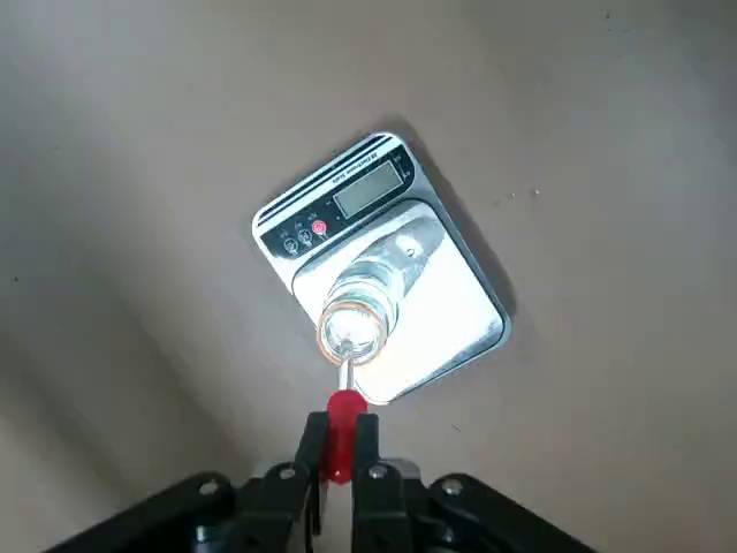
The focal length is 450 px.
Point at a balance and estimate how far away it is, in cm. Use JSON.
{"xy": [372, 202], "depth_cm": 36.1}
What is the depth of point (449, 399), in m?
0.419
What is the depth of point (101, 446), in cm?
47.2
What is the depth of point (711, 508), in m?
0.423
